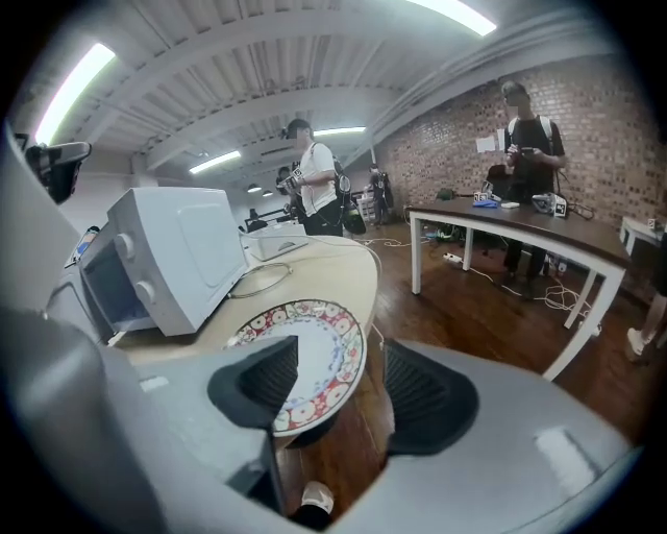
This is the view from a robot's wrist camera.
**Give me the range from the camera to the point at (352, 220). Don't use digits.**
one hundred forty centimetres

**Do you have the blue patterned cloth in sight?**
no

**Find the depth of the plate. Don't use digits.**
fifteen centimetres

